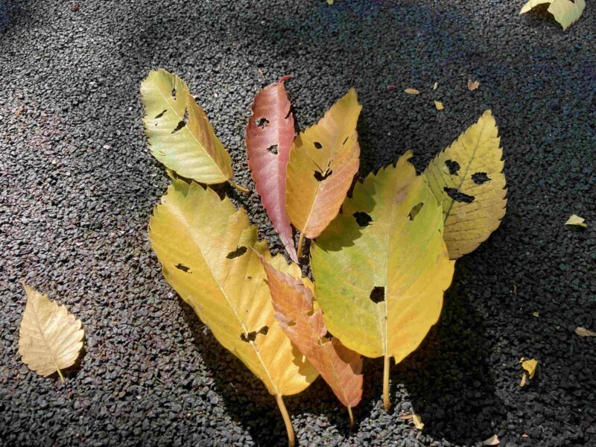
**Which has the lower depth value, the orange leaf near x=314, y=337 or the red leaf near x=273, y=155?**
the orange leaf

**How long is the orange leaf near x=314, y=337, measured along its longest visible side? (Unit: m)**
about 0.08m

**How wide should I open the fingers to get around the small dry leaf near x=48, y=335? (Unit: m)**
about 0.03m

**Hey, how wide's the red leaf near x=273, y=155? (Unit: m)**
about 0.02m

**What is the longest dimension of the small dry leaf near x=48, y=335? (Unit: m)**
about 0.05m

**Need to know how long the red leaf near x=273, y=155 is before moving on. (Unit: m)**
about 0.10m

